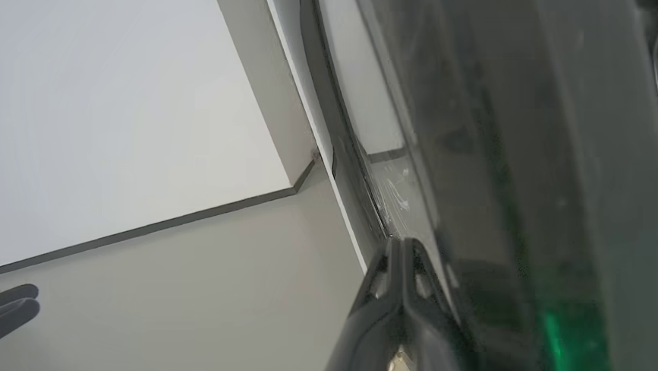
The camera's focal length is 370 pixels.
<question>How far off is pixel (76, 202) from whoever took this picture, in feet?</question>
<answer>5.0 feet</answer>
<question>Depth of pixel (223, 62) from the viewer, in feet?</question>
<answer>4.0 feet</answer>
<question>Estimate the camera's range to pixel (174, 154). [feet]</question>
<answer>4.5 feet</answer>
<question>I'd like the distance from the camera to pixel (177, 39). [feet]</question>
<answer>4.0 feet</answer>
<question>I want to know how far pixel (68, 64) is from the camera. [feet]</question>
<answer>4.2 feet</answer>
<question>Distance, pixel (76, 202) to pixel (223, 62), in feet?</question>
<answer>2.7 feet</answer>
